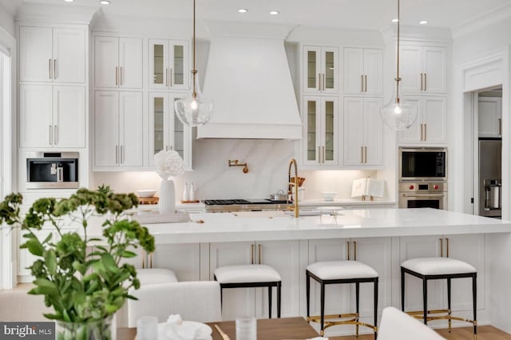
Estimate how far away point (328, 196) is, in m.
5.87
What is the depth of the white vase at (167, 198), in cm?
339.6
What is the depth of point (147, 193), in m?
5.45
